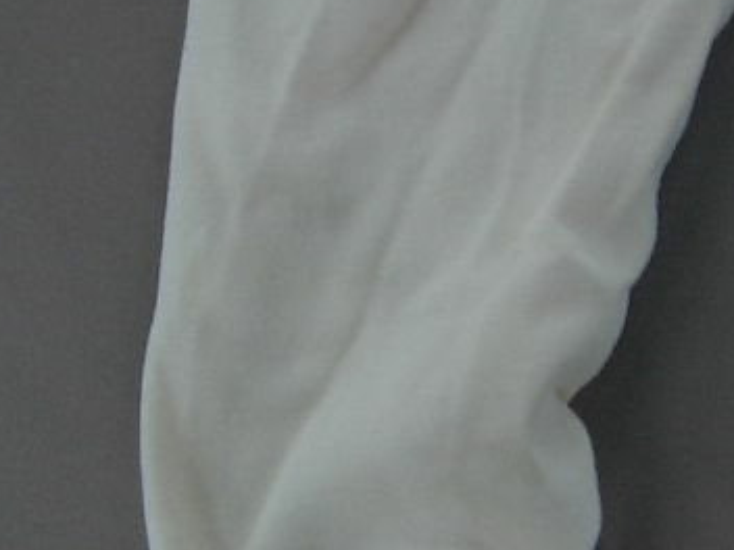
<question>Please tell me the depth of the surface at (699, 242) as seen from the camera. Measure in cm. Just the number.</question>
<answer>16.9</answer>
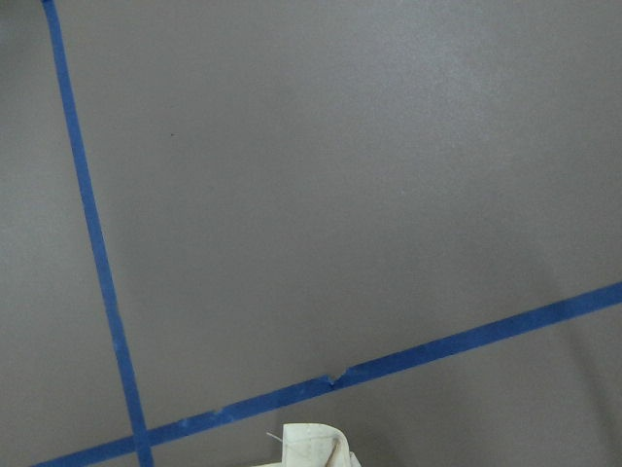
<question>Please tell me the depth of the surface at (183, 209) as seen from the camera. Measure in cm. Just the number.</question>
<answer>29.9</answer>
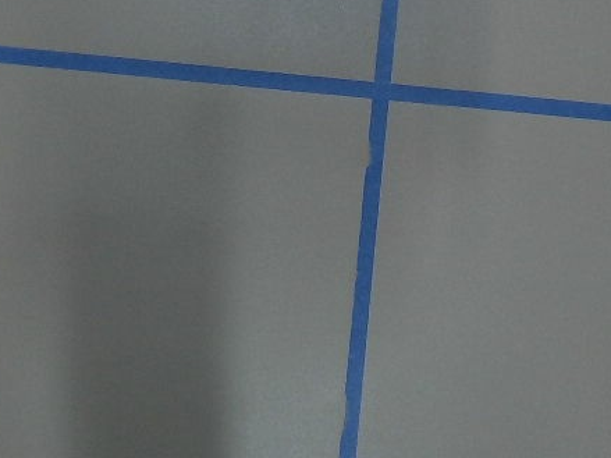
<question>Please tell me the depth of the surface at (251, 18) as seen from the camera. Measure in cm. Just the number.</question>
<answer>37.6</answer>
